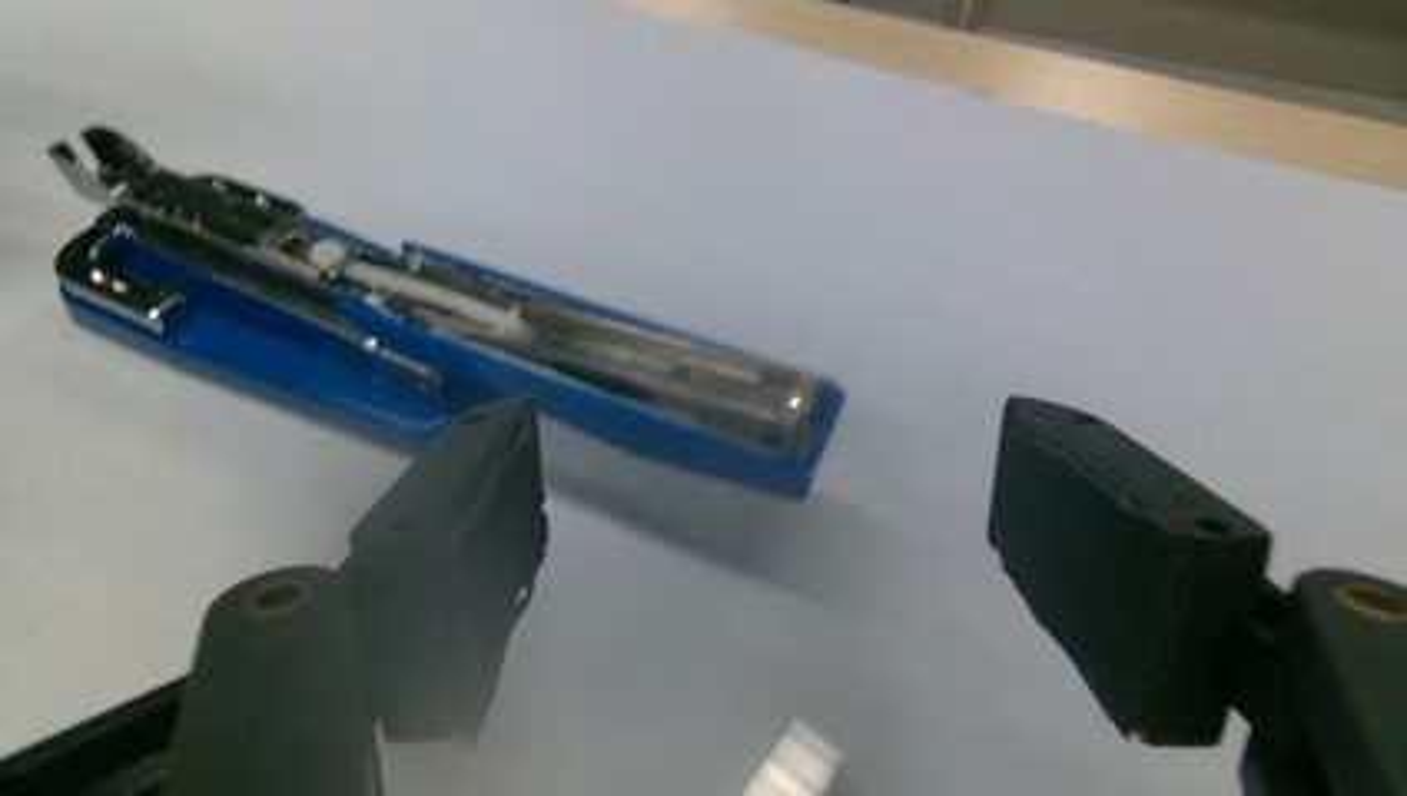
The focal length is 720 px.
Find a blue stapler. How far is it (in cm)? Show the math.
Location: (389, 336)
Edge pixels: (392, 432), (453, 256)
Apparent size = √((453 - 392)² + (432 - 256)²) = 186 px
True size ≈ 4.4 cm
Depth = focal length × true size / apparent size = 720 × 4.4 / 186 = 17.0 cm
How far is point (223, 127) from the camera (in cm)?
26.4
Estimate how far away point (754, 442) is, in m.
0.139
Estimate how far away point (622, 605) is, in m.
0.153
